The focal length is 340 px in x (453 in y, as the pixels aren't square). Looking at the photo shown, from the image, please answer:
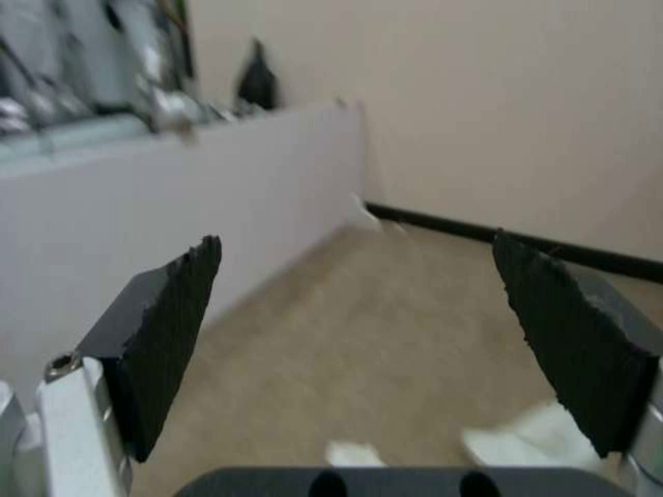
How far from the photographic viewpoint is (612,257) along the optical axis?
72.1 cm

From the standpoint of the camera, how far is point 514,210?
81.0cm

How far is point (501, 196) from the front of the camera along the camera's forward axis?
0.819 meters

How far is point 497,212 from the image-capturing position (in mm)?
823
